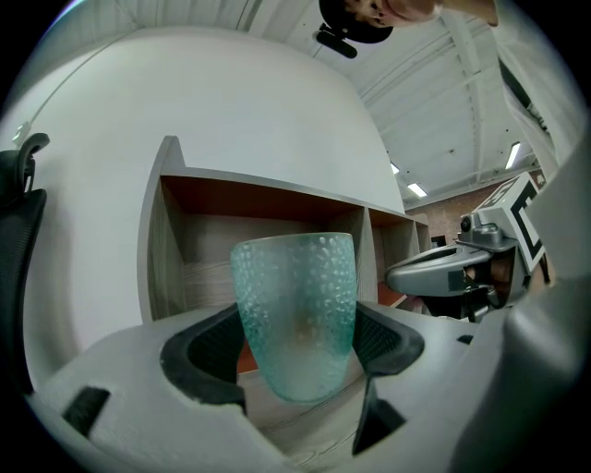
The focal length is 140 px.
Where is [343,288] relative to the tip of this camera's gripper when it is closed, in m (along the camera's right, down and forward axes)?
(0.018, -0.024, -0.038)

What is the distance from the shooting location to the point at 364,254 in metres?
0.24

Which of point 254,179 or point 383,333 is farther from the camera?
point 254,179

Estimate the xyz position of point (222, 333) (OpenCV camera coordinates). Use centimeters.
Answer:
(-4.5, 5.9, 6.8)

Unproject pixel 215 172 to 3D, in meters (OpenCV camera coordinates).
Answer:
(-0.084, -0.066, 0.126)

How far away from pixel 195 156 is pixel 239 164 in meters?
0.10

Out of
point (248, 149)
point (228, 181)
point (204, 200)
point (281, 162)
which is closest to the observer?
point (228, 181)

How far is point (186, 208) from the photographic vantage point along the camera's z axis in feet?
0.61

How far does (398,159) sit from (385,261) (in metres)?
2.88

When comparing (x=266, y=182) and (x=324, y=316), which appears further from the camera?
(x=266, y=182)

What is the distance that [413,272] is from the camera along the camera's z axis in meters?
0.10

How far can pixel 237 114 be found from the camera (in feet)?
0.95

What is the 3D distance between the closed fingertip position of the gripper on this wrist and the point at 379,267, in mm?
466

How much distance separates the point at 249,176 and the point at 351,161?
49.5cm

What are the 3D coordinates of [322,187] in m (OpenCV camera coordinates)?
(0.076, -0.136, 0.385)

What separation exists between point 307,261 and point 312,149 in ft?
1.44

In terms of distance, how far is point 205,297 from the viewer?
0.21m

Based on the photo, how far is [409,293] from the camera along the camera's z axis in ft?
0.35

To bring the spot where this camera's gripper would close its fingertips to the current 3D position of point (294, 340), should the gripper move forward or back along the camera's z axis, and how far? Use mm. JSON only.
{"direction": "back", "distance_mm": 44}

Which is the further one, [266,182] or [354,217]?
[354,217]

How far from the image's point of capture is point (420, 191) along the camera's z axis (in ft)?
9.00

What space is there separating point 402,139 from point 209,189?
9.279 feet

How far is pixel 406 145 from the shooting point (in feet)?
5.87

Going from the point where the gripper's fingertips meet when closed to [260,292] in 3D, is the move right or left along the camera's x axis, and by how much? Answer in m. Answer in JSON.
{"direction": "left", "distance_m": 0.027}

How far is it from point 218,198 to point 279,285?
15.8cm

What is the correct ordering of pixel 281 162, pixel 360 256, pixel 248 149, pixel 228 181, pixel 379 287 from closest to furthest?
pixel 228 181, pixel 360 256, pixel 248 149, pixel 281 162, pixel 379 287

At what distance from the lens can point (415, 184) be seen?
96.37 inches
